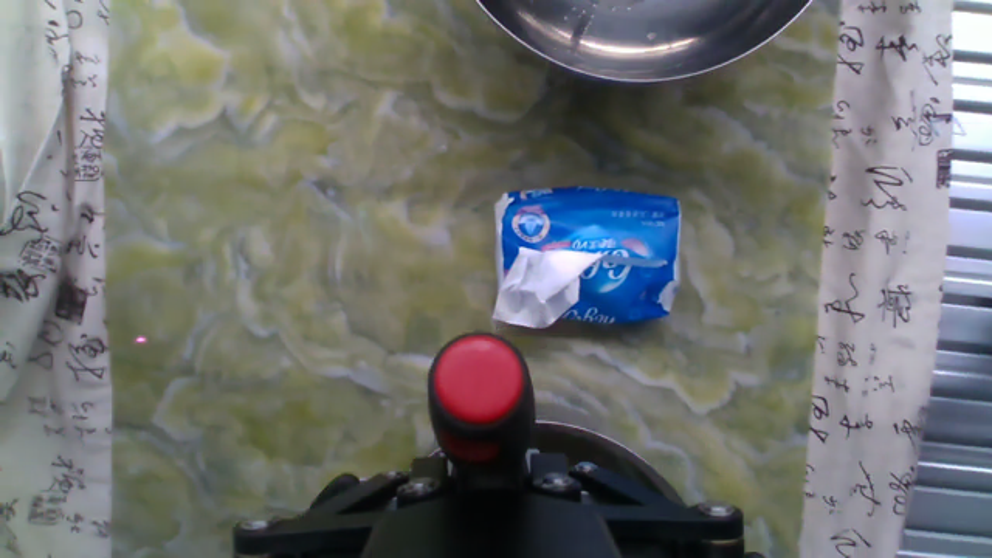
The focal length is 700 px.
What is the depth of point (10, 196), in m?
0.556
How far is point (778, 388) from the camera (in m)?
0.580
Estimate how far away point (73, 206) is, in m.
0.589
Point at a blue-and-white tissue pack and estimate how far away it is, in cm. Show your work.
Position in the image: (586, 239)
Edges: (496, 255), (676, 260)
Span in pixels = sqrt((676 - 496)**2 + (260 - 255)**2) = 180 px
Actual span ~ 14.1 cm
Depth = focal length * actual span / span in pixels = 700 * 14.1 / 180 = 54.8 cm
